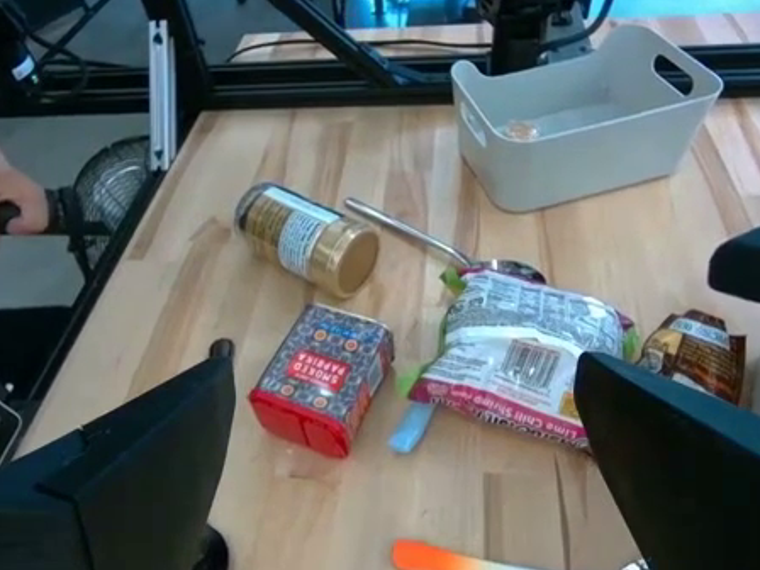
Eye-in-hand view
How far away is the brown food packet located at (692, 353) from the hand's fingertips in centimetres? 30.7
What's the remaining forward stroke to the silver spoon located at (421, 558) in centimetres? 13.9
For alignment with the red ramen packet located at (523, 326), is a rightward move of the end effector required? Write 1 for yes and 0 for no. 1
In the wrist image, what vertical offset does the silver spoon located at (421, 558) have from the end effector's pointing axis in centimetres? Use signs: + is up. -19.2
How far must the jaws travel forward to reach the level of the red ramen packet located at (523, 326) in centimetres? 20.8
Whether the silver spoon located at (421, 558) is to the gripper's right. Write 1 for yes and 0 for no. 1
